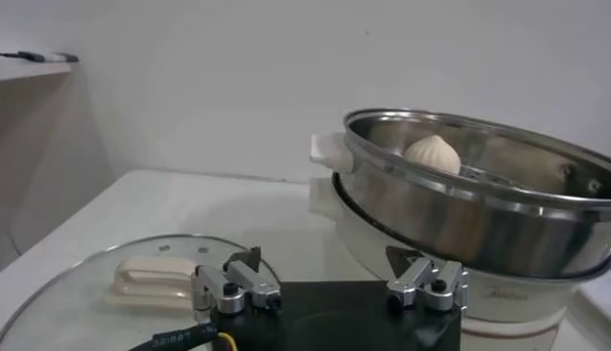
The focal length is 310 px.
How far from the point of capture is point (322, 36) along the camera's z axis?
1.919ft

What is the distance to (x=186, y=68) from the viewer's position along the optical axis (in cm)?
60.7

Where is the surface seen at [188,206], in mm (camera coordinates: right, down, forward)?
(-217, 50, 565)

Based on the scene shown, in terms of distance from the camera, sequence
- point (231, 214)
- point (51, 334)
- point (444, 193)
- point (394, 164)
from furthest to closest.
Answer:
point (231, 214) > point (51, 334) > point (394, 164) > point (444, 193)

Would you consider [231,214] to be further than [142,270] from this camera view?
Yes

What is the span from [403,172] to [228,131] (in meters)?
0.479

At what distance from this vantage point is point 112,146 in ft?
2.187

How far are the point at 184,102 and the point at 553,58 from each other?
731mm

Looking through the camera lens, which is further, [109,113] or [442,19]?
[109,113]

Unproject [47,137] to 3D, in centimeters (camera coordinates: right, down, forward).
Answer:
(-55.3, -8.6, 65.6)

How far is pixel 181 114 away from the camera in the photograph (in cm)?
64.3

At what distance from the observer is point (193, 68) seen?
1.991 feet

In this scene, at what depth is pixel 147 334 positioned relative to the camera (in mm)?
327

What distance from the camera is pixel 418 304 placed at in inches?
6.41

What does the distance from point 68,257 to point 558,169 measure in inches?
25.53

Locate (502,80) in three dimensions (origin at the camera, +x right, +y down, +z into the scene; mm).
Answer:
(386, -195, 619)

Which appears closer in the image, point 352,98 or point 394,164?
point 394,164

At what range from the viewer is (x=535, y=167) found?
41.7 cm

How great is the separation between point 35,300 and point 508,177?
610 mm

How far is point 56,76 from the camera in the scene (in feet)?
1.988

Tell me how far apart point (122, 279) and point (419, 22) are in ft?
2.022

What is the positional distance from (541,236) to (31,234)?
39.27 inches

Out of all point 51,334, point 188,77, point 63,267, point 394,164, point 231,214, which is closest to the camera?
point 394,164
